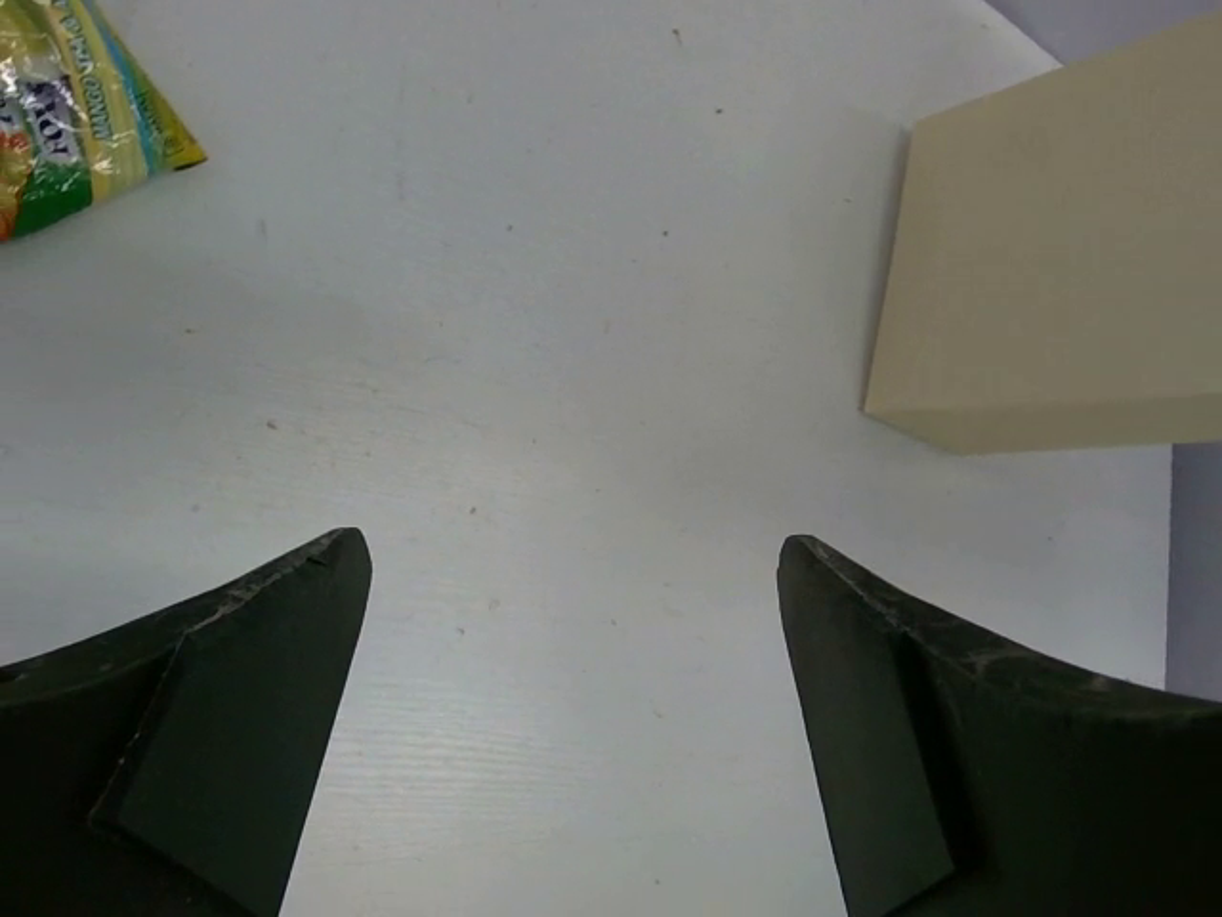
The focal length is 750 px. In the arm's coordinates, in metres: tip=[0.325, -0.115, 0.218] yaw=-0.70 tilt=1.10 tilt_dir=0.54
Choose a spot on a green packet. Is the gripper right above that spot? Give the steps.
Green packet: at (90, 128)
Where the gripper would land: (338, 550)
Error right in the image ≈ -0.097 m
Error up in the image ≈ 0.148 m
Image right, in the arm's axes = (cos(yaw), sin(yaw)) = (cos(-0.70), sin(-0.70)) = (0.765, -0.644)
Image up, in the arm's axes = (-sin(yaw), cos(yaw)) = (0.644, 0.765)
Move = error right · image right + error up · image up = -0.097 · (0.765, -0.644) + 0.148 · (0.644, 0.765) = (0.021, 0.176) m
Target = tip + move = (0.325, -0.115) + (0.021, 0.176) = (0.346, 0.061) m
Distance to move = √(0.021² + 0.176²) = 0.177 m
Lined up (within 0.02 m)? 0.177 ≥ 0.02, so no
